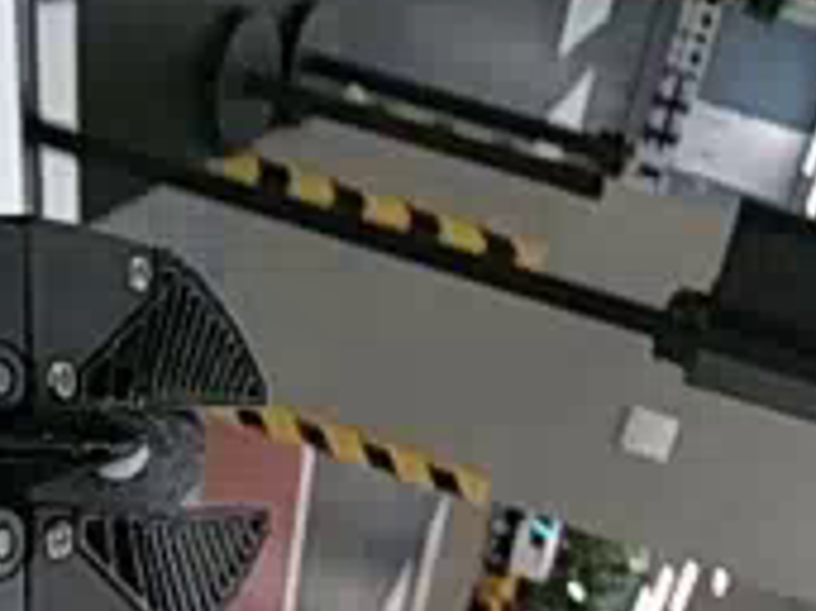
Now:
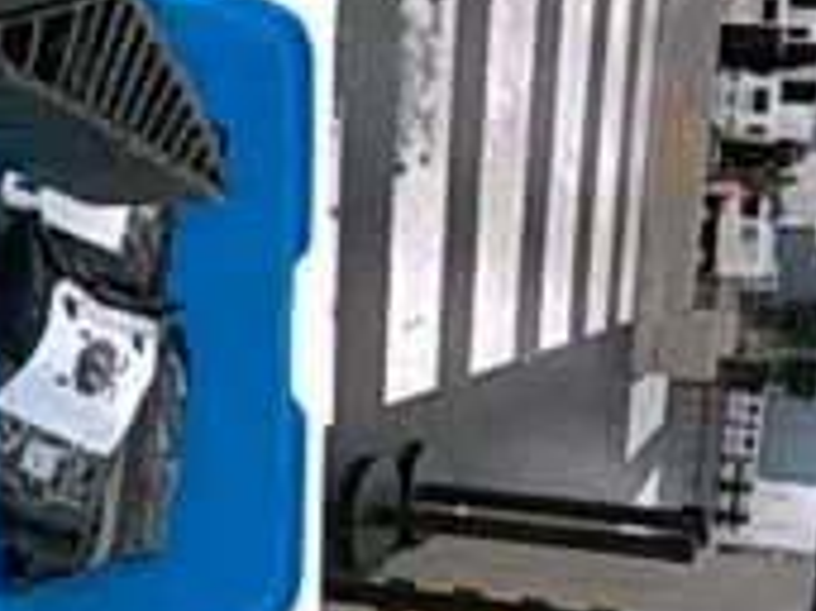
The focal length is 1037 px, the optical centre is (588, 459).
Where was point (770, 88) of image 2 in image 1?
out of view
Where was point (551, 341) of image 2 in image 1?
out of view
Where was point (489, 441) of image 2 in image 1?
[397, 10]
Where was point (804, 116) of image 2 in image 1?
out of view
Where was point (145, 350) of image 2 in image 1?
out of view
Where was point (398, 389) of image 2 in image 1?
out of view
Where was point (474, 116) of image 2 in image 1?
out of view
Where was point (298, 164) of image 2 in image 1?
out of view
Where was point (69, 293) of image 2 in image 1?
out of view
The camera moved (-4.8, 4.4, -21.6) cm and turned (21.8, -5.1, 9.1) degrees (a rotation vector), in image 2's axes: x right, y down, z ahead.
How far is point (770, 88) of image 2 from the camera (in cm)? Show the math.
In image 1: out of view, so can't triangulate
Estimated depth: about 932.8 cm
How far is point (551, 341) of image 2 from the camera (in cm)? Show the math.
In image 1: out of view, so can't triangulate
Estimated depth: about 461.1 cm
